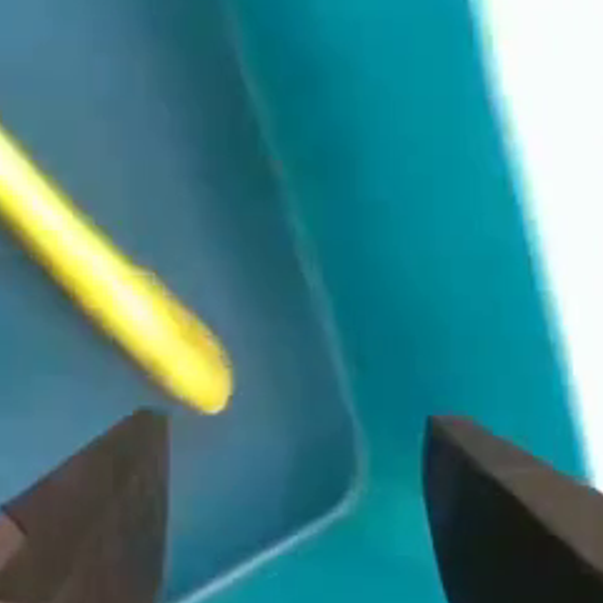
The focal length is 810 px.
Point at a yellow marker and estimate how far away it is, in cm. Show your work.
Location: (68, 243)
Endpoints: (46, 269), (92, 222)
Size in pixels = sqrt((92 - 46)**2 + (269 - 222)**2) = 66 px
True size ~ 1.3 cm
Distance from the camera = focal length * true size / size in pixels = 810 * 1.3 / 66 = 16.0 cm
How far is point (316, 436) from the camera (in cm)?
19.9
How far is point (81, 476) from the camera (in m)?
0.082
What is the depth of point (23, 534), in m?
0.069
